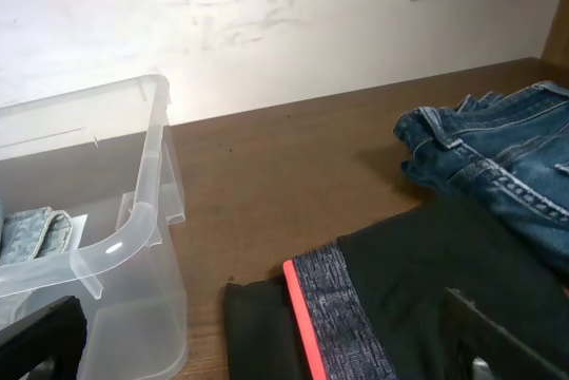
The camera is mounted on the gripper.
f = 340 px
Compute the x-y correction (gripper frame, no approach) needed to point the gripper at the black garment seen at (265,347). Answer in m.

Right: 0.012 meters; down: 0.124 meters

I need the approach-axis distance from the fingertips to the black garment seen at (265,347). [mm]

95 millimeters

